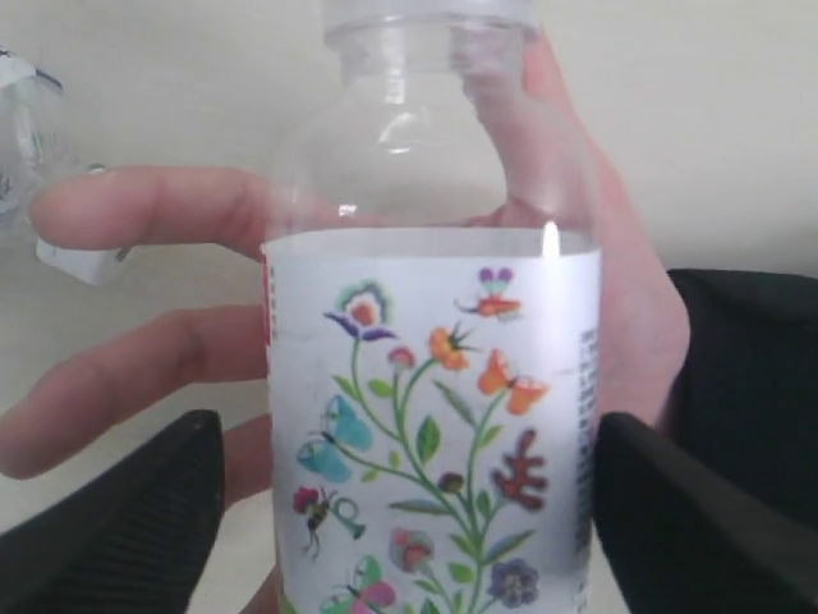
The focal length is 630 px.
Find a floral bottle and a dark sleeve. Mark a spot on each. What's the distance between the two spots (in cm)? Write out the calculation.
Floral bottle: at (432, 259), depth ≈ 9.0 cm
Dark sleeve: at (748, 384), depth ≈ 15.3 cm
Difference across the image ≈ 8.3 cm
Depth difference = 15.3 − 9.0 = 6.3 cm
Distance = √(difference across the image² + depth difference²) = √(8.3² + 6.3²) = 10.4 cm
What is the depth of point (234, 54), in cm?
20.9
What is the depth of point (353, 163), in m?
0.099
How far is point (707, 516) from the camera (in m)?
0.082
